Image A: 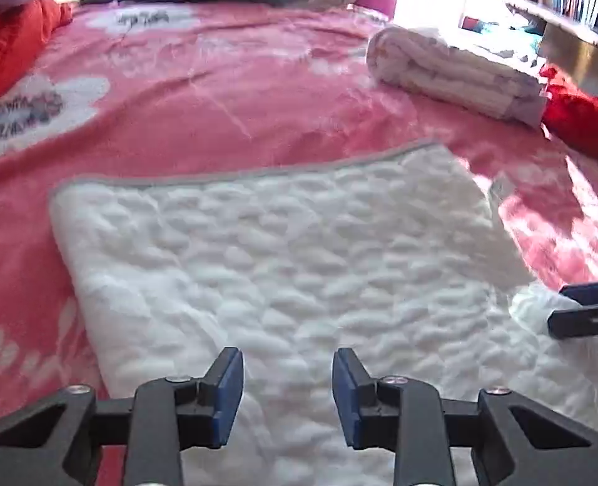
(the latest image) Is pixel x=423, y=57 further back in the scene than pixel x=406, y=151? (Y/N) Y.
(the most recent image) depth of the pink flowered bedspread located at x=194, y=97 44.2 cm.
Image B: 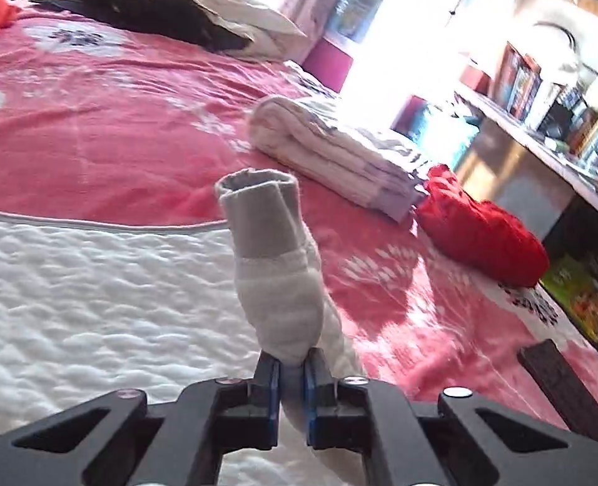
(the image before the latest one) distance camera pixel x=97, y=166 32.6 cm.
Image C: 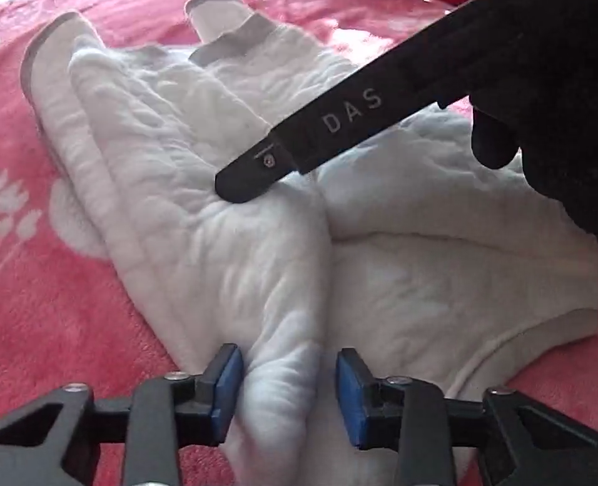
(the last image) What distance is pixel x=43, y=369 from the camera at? 15.2 cm.
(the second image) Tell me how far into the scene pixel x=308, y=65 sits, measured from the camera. 227.7 cm.
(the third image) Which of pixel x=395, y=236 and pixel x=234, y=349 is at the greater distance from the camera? Pixel x=395, y=236.
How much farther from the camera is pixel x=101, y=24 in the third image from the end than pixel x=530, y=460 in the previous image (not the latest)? 61.1 cm.
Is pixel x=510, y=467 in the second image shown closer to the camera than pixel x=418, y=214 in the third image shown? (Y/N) Y.
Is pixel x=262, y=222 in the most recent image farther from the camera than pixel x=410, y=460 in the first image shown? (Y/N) Y.
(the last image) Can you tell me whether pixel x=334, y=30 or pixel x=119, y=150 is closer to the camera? Pixel x=119, y=150.
